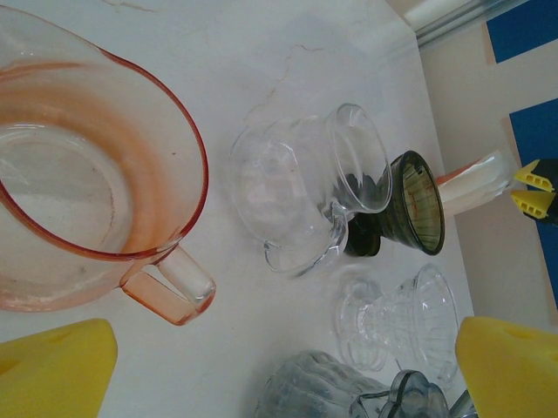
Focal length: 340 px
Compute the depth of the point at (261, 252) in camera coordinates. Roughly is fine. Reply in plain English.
From where the picture was taken, the point at (261, 252) is about 11 inches away.
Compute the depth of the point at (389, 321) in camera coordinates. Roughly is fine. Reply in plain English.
From where the picture was taken, the point at (389, 321) is about 14 inches away.
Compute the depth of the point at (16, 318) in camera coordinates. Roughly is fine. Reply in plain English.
From where the picture was taken, the point at (16, 318) is about 6 inches away.
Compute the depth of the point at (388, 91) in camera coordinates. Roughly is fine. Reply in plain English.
From where the picture was taken, the point at (388, 91) is about 22 inches away.
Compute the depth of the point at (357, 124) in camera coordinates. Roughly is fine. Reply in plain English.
From where the picture was taken, the point at (357, 124) is about 10 inches away.
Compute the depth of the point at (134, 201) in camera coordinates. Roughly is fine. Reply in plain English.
From where the picture was taken, the point at (134, 201) is about 8 inches away.
